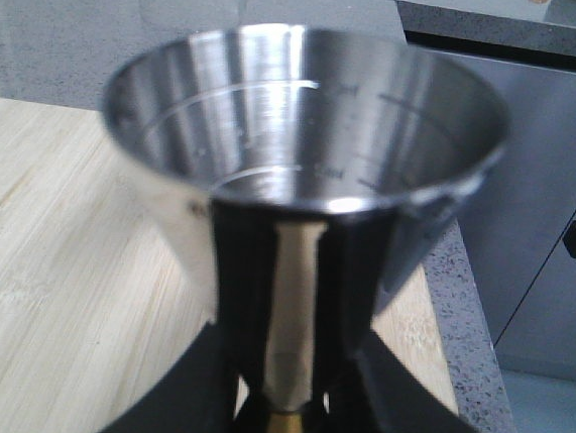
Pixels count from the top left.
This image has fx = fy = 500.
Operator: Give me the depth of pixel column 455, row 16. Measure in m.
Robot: Around 0.692 m.
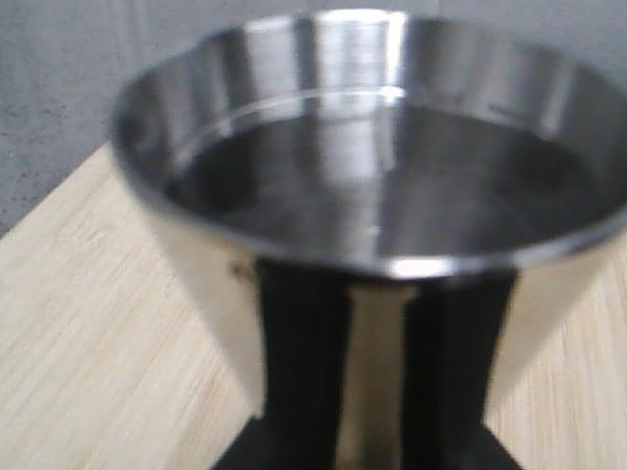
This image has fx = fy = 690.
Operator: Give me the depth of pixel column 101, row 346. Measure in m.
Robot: Around 0.212 m.
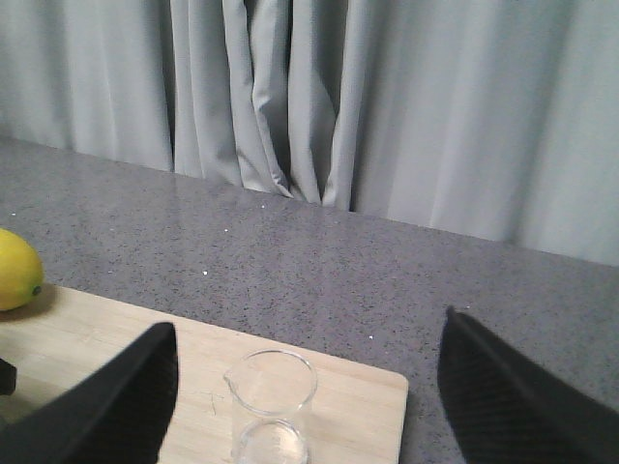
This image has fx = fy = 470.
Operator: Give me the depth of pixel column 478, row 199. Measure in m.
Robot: Around 0.614 m.
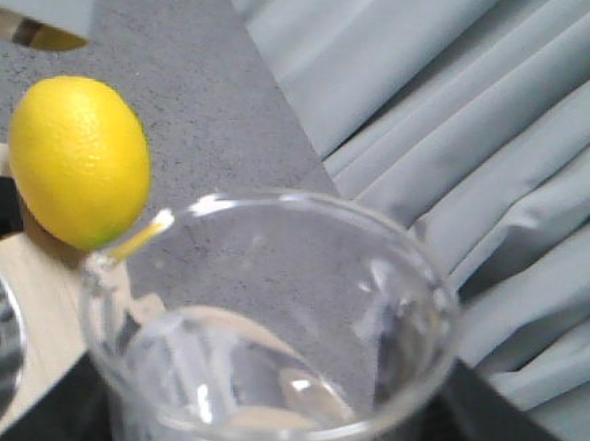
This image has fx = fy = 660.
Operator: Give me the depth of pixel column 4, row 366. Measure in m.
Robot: Around 0.137 m.
